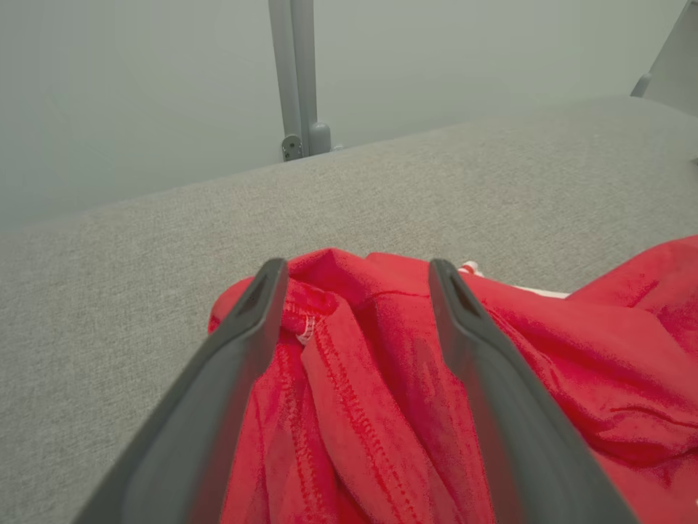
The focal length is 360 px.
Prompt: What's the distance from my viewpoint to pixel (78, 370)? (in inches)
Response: about 7.4in

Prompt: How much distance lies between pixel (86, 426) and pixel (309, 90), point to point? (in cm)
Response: about 57.1cm

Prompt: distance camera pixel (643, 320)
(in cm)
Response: about 17.6cm

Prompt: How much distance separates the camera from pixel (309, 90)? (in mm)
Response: about 596mm

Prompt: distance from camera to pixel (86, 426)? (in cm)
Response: about 17.0cm

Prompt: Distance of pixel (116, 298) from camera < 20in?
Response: yes

